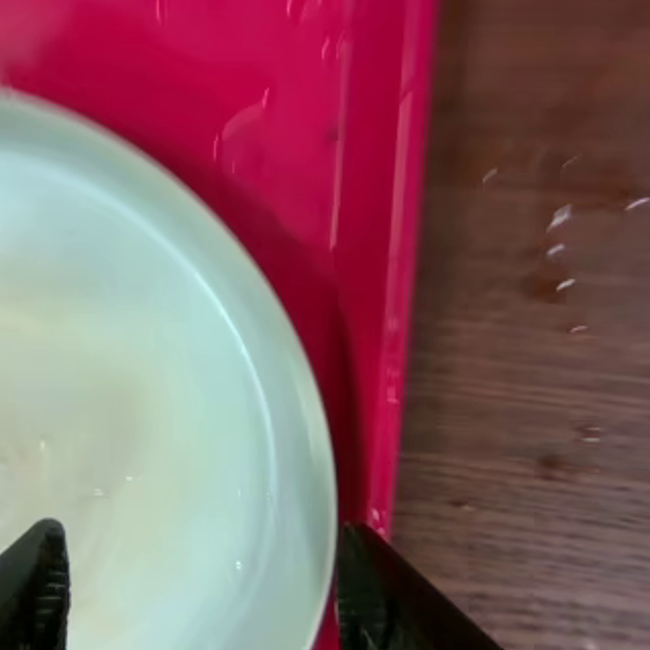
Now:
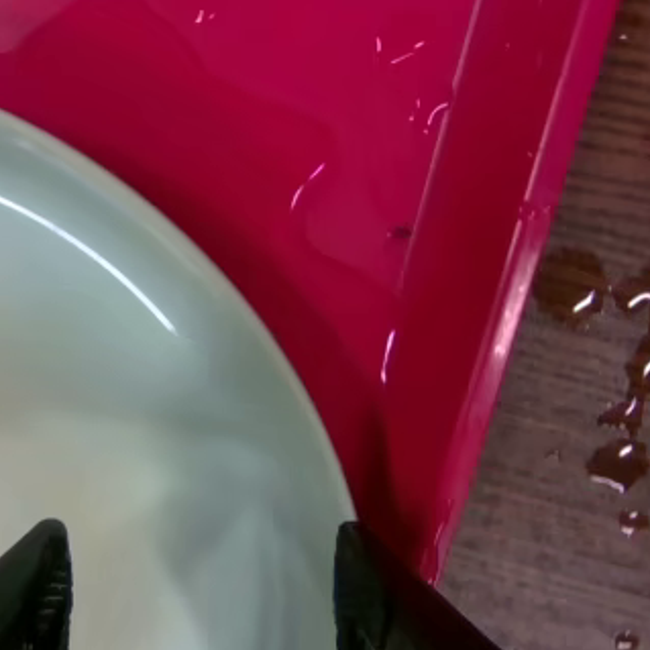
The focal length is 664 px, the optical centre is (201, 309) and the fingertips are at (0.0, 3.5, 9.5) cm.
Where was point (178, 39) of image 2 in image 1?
[145, 27]
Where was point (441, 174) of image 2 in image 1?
[351, 87]
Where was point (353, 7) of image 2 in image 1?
out of view
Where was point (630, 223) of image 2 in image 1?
[510, 96]
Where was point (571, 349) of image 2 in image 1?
[485, 201]
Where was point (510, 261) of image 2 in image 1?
[410, 138]
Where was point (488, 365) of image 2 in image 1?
[401, 225]
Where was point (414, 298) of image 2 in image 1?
[348, 189]
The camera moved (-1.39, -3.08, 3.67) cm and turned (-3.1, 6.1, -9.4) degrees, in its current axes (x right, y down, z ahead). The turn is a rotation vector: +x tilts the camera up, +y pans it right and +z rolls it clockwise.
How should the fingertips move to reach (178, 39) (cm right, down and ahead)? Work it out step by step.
Match in image 1: (145, 27)
Lens distortion: small
With the camera's turn undone = (145, 27) rotated by (3.1, -6.1, 9.4) degrees = (123, -31)
Disparity in y = -31 - 39 = -70 px
Pixels from centre = -31 - 309 = -340 px
Depth = (focal length * move down - pixels from centre * move ahead) / disparity = (664 * (-3.08) - (-340) * 3.67) / (-70) = (-2045.12 - (-1247.8)) / (-70) = -797.32 / (-70) = 11.4 cm
Right of the camera = (x - centre x) * depth / focal length = (178 - 201) * 11.4 / 664 = -0.4 cm
Down from the camera = (y - centre y) * depth / focal length = (39 - 309) * 11.4 / 664 = -4.6 cm
Offset = (right, down, depth) - fingertips = (-0.4, -4.6, 11.4) - (0.0, 3.5, 9.5) = (-0.4, -8.1, 1.9) cm
Would closing now pinch that exact spot? no
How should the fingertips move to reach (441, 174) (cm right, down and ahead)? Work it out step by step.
Match in image 1: (351, 87)
Lens distortion: small
With the camera's turn undone = (351, 87) rotated by (3.1, -6.1, 9.4) degrees = (317, 73)
Disparity in x = 317 - 441 = -124 px
Pixels from centre = 317 - 201 = 116 px
Depth = (focal length * move right - pixels from centre * move ahead) / disparity = (664 * (-1.39) - 116 * 3.67) / (-124) = (-922.96 - 425.72) / (-124) = -1348.68 / (-124) = 10.9 cm
Right of the camera = (x - centre x) * depth / focal length = (441 - 201) * 10.9 / 664 = 3.9 cm
Down from the camera = (y - centre y) * depth / focal length = (174 - 309) * 10.9 / 664 = -2.2 cm
Offset = (right, down, depth) - fingertips = (3.9, -2.2, 10.9) - (0.0, 3.5, 9.5) = (3.9, -5.7, 1.4) cm
Would closing now pinch that exact spot? no
